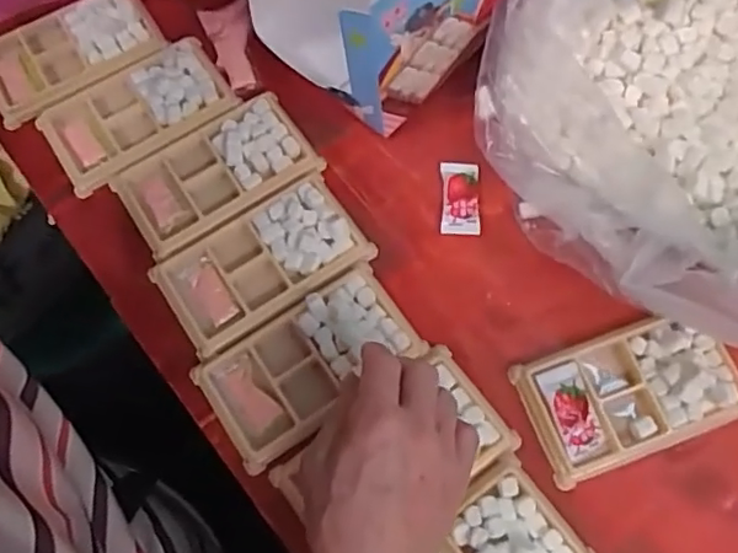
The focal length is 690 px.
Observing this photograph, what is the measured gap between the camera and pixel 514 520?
0.41m

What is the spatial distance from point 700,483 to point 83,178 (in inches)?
18.52

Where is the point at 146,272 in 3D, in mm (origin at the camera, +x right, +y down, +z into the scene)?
(-156, -3, 483)

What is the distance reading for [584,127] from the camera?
460 millimetres

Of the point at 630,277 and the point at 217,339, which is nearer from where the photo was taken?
the point at 630,277

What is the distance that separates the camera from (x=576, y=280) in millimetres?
473

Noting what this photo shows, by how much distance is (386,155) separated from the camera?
0.51 m

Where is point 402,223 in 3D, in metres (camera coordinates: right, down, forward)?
(0.024, -0.038, 0.491)

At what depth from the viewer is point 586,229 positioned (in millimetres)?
436

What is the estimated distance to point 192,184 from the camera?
1.646ft

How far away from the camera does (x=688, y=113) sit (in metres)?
0.47

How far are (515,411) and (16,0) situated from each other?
1.657 ft

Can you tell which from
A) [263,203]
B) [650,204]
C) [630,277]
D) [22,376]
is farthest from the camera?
[263,203]

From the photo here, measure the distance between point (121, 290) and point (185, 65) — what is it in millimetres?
182

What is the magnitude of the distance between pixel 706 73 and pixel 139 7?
17.14 inches

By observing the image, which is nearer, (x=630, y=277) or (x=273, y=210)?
(x=630, y=277)

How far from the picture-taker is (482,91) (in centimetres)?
49.4

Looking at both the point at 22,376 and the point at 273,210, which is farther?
the point at 273,210

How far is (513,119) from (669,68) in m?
0.11

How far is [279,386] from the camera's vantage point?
44.6 centimetres

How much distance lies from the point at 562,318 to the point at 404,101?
189 millimetres

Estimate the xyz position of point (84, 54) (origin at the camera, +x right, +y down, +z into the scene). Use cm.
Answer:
(-22.4, -17.4, 54.0)

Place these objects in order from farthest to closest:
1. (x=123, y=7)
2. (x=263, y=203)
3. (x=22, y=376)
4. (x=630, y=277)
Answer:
(x=123, y=7), (x=263, y=203), (x=630, y=277), (x=22, y=376)
